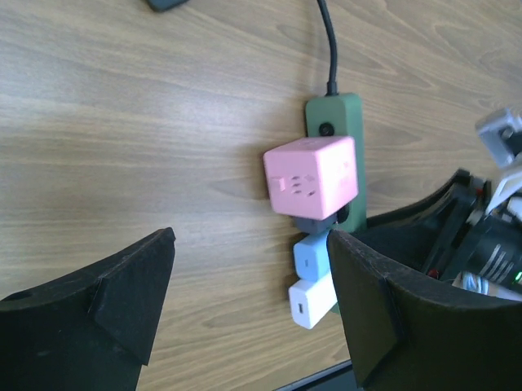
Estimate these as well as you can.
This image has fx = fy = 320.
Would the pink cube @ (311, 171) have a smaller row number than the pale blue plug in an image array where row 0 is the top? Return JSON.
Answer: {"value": "yes"}
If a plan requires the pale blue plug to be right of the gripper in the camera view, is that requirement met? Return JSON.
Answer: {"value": "yes"}
